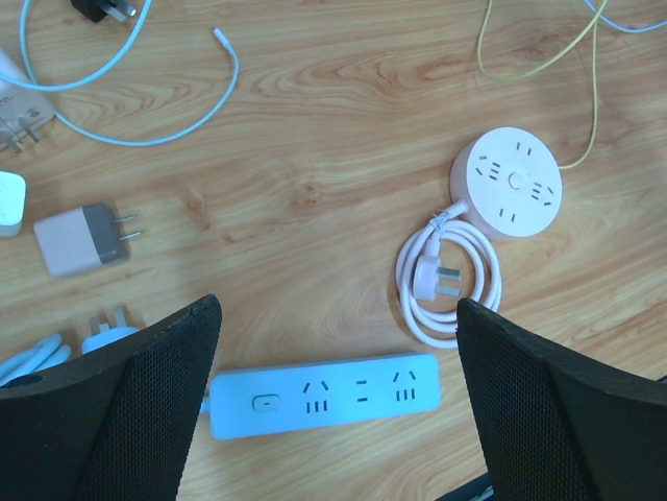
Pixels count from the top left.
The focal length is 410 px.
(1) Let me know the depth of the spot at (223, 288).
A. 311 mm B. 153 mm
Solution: A
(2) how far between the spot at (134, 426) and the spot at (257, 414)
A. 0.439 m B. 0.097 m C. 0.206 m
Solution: C
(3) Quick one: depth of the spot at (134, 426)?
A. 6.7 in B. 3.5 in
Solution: B
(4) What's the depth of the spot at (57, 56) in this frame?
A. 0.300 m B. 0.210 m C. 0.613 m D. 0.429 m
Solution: A
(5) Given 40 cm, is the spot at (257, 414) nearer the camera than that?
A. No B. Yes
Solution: B
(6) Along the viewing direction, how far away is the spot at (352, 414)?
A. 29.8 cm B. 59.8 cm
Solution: A
